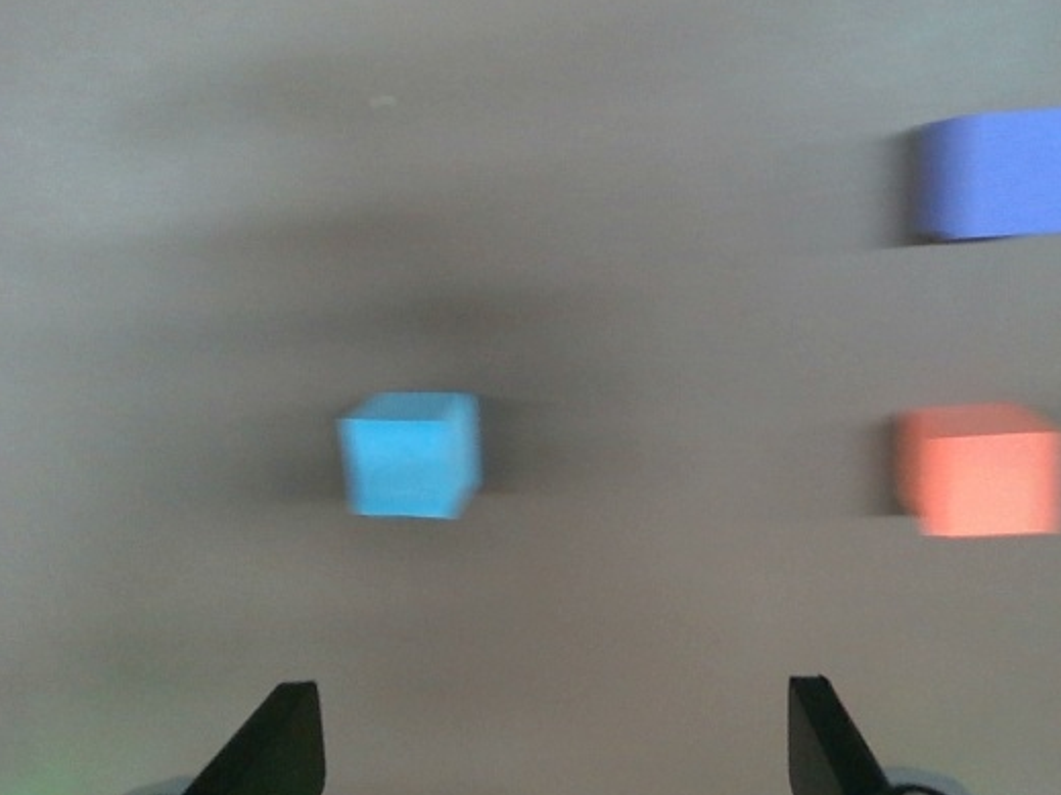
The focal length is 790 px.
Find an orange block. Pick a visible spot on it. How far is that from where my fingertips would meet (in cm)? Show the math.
Where the fingertips would meet: pixel (556, 691), depth ≈ 16.4 cm
Orange block: pixel (982, 466), depth ≈ 43.0 cm
Ahead = object depth − fingertip depth = 43.0 − 16.4 = 26.6 cm
Right of the fingertips ≈ 21.5 cm
Down from the fingertips ≈ -2.5 cm
Total distance = √(ahead² + right² + down²) = √(26.6² + 21.5² + (-2.5)²) = 34.3 cm
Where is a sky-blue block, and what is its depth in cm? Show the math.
Position in the image: (409, 446)
Edge pixels: (409, 393), (409, 516)
Span in pixels = 516 − 393 = 123 px
Real span ≈ 7.8 cm
Depth = focal length × real span ÷ span in pixels = 790 × 7.8 ÷ 123 = 50.1 cm
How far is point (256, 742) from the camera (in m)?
0.125
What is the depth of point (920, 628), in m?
0.528
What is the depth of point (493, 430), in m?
0.520
